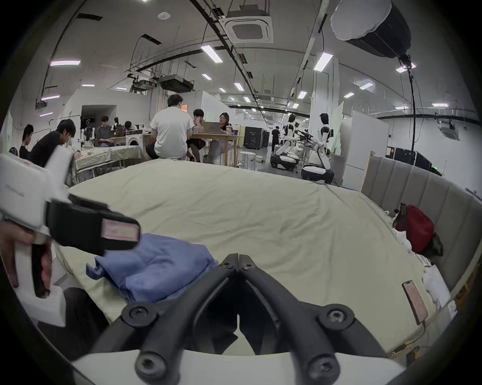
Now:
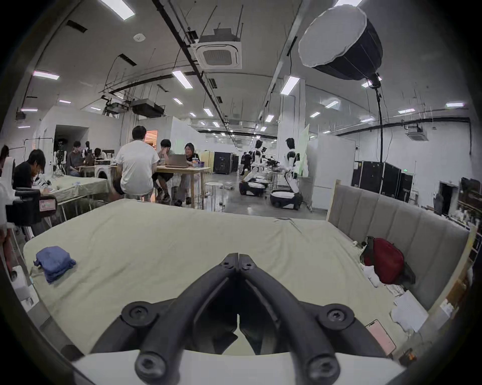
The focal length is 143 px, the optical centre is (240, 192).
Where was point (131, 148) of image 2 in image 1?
[166, 113]
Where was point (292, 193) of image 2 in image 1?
[324, 169]
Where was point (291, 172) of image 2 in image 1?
[324, 148]
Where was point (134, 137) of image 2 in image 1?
[169, 104]
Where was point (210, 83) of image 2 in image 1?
[240, 58]
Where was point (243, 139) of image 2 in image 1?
[274, 116]
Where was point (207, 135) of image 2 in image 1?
[237, 111]
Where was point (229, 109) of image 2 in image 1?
[260, 85]
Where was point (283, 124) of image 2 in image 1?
[316, 101]
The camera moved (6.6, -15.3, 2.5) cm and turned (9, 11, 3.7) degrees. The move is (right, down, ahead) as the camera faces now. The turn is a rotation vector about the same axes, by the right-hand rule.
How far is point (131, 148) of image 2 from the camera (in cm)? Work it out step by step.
Match in image 1: (166, 113)
Lens distortion: too large to triangulate
Depth by eye: about 133.8 cm
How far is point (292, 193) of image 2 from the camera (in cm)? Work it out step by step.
Match in image 1: (324, 169)
Lens distortion: too large to triangulate
Depth by eye: about 294.5 cm
